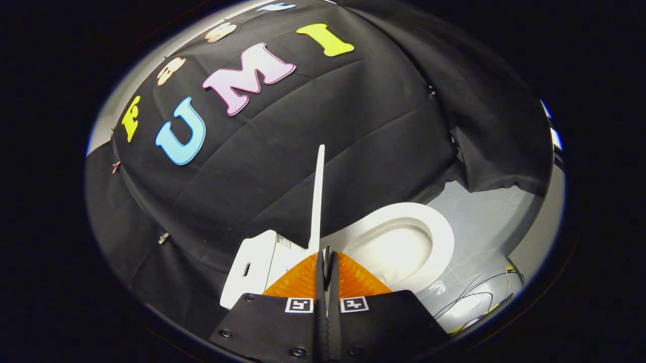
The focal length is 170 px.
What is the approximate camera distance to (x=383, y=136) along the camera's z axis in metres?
0.71

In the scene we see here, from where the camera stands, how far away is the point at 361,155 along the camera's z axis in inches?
28.68

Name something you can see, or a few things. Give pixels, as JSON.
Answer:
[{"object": "white seat ring", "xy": [441, 237]}, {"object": "white toilet lid", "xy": [318, 201]}, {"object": "uncovered bowl", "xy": [398, 249]}]

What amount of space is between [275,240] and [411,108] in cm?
89.7

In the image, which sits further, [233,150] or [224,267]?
[224,267]

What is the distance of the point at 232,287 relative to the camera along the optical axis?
0.35 metres

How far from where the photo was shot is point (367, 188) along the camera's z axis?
80.7cm

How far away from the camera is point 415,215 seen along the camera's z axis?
45.3 cm

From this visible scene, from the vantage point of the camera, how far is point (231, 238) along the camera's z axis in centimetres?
79.3

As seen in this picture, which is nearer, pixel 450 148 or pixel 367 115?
pixel 367 115

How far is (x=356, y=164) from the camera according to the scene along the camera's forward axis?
0.74 m

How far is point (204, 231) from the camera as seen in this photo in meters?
0.74

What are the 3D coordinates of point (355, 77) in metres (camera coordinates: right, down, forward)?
(0.122, -0.563, 0.566)

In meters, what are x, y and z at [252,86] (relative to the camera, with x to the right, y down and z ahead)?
(-0.316, -0.490, 0.512)

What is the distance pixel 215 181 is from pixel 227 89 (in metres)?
0.49

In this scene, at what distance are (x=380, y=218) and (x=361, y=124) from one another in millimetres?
460

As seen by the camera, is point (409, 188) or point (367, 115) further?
point (409, 188)

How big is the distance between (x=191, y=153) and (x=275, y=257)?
664mm
